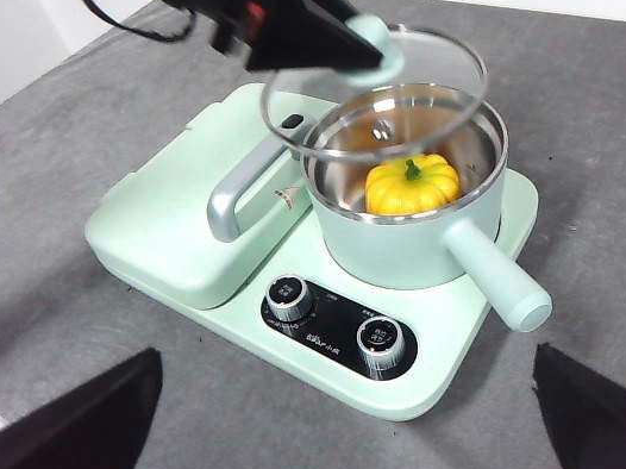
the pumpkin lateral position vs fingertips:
right 2.0 inches
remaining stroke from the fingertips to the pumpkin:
12.0 inches
